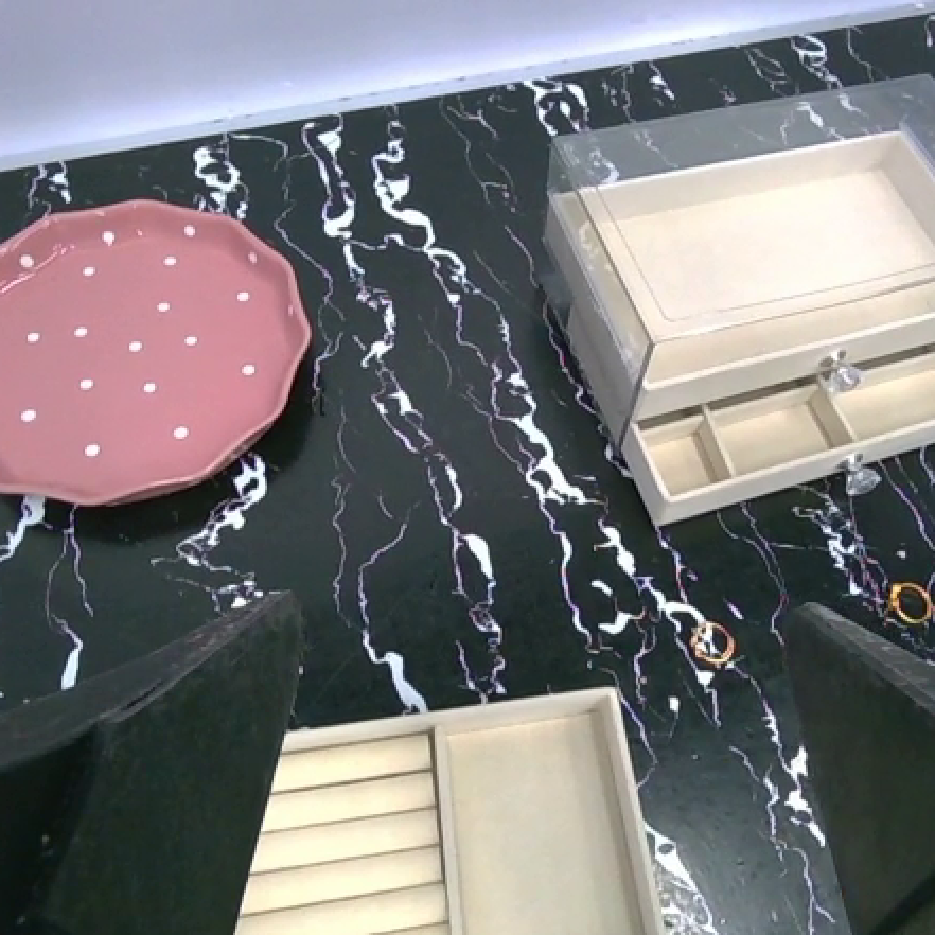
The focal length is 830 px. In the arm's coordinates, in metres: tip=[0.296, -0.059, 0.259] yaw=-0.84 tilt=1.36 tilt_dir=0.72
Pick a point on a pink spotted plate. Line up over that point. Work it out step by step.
Pink spotted plate: at (102, 359)
Spot straight below the gripper: (504, 821)
Offset right in the picture: about -0.227 m
Offset up in the picture: about 0.228 m
Picture right, in the arm's axes = (cos(yaw), sin(yaw)) = (cos(-0.84), sin(-0.84)) = (0.667, -0.745)
Picture up, in the arm's axes = (-sin(yaw), cos(yaw)) = (0.745, 0.667)
Move = offset right * picture right + offset up * picture up = -0.227 * (0.667, -0.745) + 0.228 * (0.745, 0.667) = (0.018, 0.321) m
Goal = tip + move = (0.296, -0.059) + (0.018, 0.321) = (0.314, 0.262) m
Distance to move = sqrt(0.018^2 + 0.321^2) = 0.322 m
Lined up before moving (within 0.02 m)? 0.322 >= 0.02, so no
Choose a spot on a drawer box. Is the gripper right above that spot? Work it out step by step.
Drawer box: at (734, 450)
Spot straight below the gripper: (504, 821)
Offset right in the picture: about 0.119 m
Offset up in the picture: about 0.196 m
Picture right, in the arm's axes = (cos(yaw), sin(yaw)) = (cos(-0.84), sin(-0.84)) = (0.667, -0.745)
Picture up, in the arm's axes = (-sin(yaw), cos(yaw)) = (0.745, 0.667)
Move = offset right * picture right + offset up * picture up = 0.119 * (0.667, -0.745) + 0.196 * (0.745, 0.667) = (0.225, 0.042) m
Goal = tip + move = (0.296, -0.059) + (0.225, 0.042) = (0.521, -0.017) m
Distance to move = sqrt(0.225^2 + 0.042^2) = 0.229 m
Lined up (within 0.02 m)? 0.229 >= 0.02, so no
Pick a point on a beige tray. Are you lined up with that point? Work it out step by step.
Beige tray: at (762, 259)
Spot straight below the gripper: (504, 821)
Offset right in the picture: about 0.111 m
Offset up in the picture: about 0.243 m
Picture right, in the arm's axes = (cos(yaw), sin(yaw)) = (cos(-0.84), sin(-0.84)) = (0.667, -0.745)
Picture up, in the arm's axes = (-sin(yaw), cos(yaw)) = (0.745, 0.667)
Move = offset right * picture right + offset up * picture up = 0.111 * (0.667, -0.745) + 0.243 * (0.745, 0.667) = (0.255, 0.079) m
Goal = tip + move = (0.296, -0.059) + (0.255, 0.079) = (0.551, 0.020) m
Distance to move = sqrt(0.255^2 + 0.079^2) = 0.267 m
Lined up (within 0.02 m)? 0.267 >= 0.02, so no
